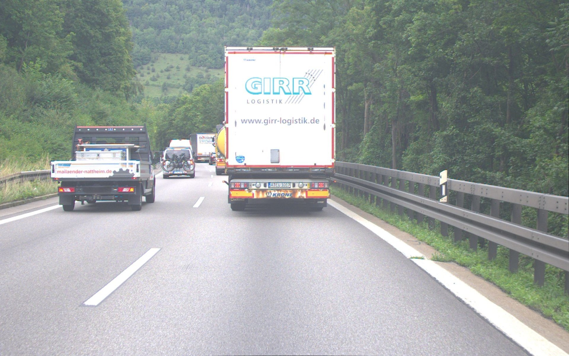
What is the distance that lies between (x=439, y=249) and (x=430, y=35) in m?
22.6

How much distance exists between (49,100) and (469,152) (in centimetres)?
4037

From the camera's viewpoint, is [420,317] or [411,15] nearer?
[420,317]

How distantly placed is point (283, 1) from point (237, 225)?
50509 mm

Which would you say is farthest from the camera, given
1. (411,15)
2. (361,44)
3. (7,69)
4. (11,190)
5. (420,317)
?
(7,69)

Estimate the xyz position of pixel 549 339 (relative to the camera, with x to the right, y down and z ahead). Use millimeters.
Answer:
(2285, 1404, 8694)

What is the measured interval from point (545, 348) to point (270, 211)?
55.4ft

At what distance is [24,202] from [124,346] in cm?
2150

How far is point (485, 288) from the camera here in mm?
11989

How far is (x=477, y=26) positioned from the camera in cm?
3687

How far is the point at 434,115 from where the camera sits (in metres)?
49.7

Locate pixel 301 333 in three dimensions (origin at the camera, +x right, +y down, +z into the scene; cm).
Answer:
(16, 135, 868)

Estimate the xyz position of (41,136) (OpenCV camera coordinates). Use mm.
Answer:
(-13464, -2109, 56784)

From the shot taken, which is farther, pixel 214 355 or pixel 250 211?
pixel 250 211

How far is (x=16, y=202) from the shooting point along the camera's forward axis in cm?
2765

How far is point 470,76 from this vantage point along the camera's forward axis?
36.6 m

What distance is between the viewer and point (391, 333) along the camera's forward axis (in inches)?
344

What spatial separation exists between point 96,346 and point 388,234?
11361 millimetres

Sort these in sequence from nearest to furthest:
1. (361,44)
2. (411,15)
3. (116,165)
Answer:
(116,165)
(411,15)
(361,44)

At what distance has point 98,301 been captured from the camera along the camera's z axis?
10.3m

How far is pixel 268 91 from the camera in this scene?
22.6m

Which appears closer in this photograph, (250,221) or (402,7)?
(250,221)

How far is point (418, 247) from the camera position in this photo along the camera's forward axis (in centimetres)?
1648
